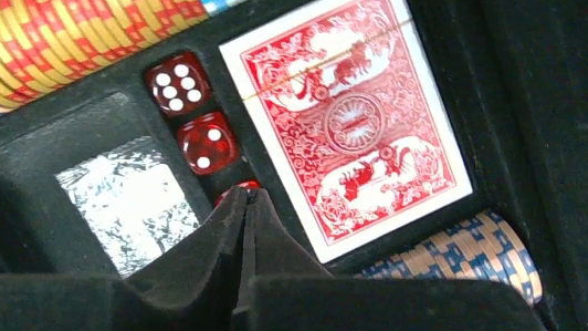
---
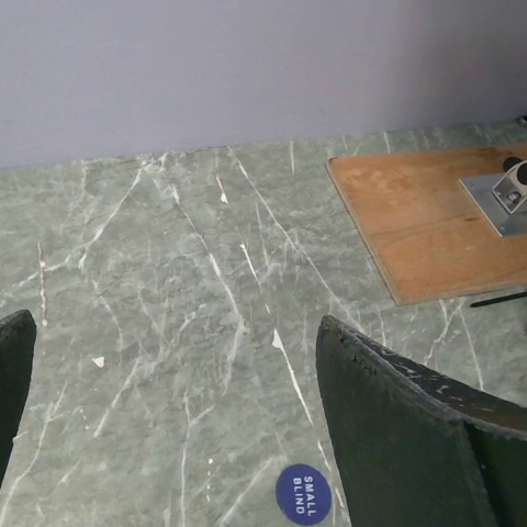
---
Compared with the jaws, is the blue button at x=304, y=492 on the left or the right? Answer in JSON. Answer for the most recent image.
{"answer": "right"}
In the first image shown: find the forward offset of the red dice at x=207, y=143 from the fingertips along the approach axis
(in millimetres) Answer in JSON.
{"answer_mm": 25}
